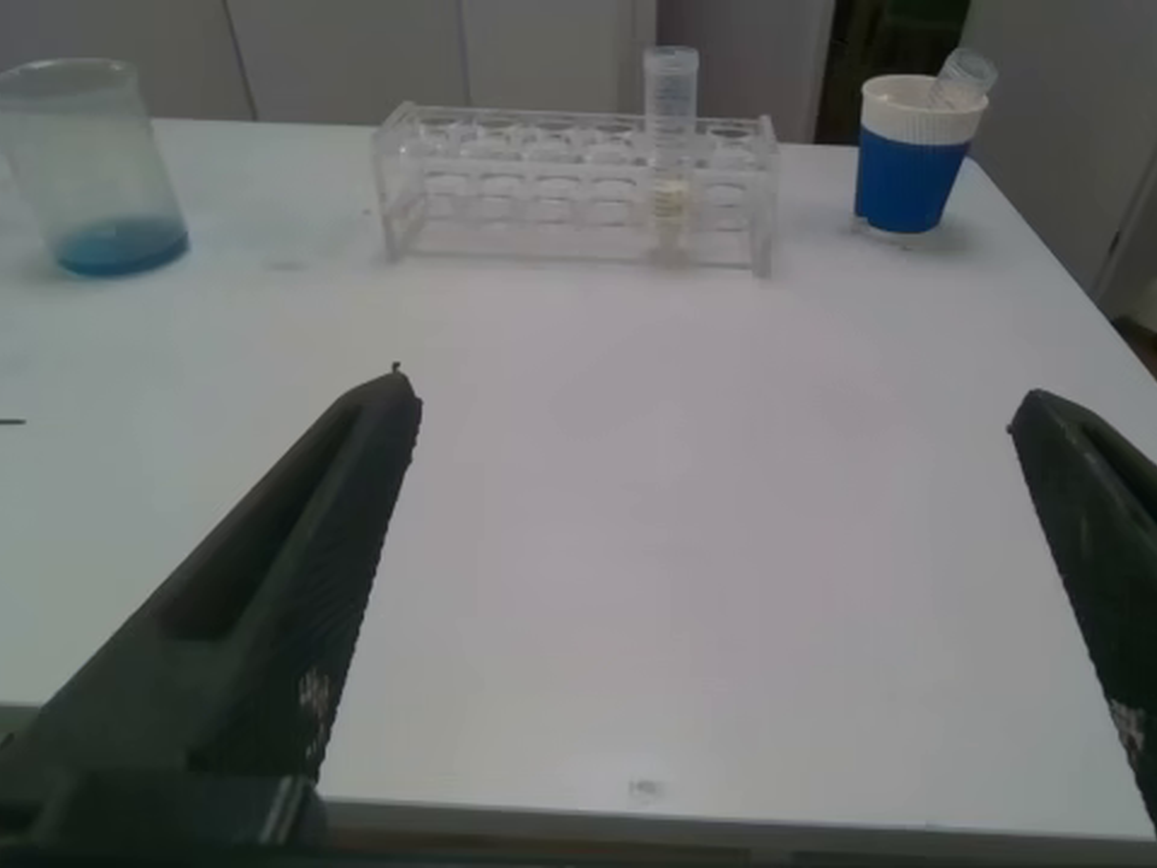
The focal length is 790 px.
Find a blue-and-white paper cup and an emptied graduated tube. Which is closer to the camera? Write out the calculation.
Blue-and-white paper cup: pixel (914, 136), depth ≈ 47.8 cm
Emptied graduated tube: pixel (668, 59), depth ≈ 43.0 cm
Comparison: 43.0 < 47.8
Closer: emptied graduated tube
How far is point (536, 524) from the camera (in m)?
0.317
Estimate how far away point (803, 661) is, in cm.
27.0
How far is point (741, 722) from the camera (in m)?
0.252
